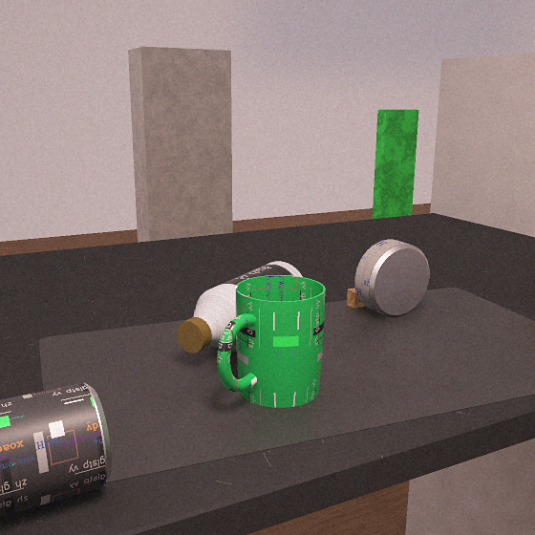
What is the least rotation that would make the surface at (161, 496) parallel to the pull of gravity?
90°.

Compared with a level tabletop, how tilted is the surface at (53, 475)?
89°.

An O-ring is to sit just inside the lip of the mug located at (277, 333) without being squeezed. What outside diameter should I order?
7.1 centimeters.

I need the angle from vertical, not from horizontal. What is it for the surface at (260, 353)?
1°.

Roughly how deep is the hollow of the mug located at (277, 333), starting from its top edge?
8.6 centimeters.

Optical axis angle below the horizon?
15°.

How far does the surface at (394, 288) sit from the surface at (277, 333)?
24.9 centimeters.

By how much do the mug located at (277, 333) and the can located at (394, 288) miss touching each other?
15.4 centimeters.

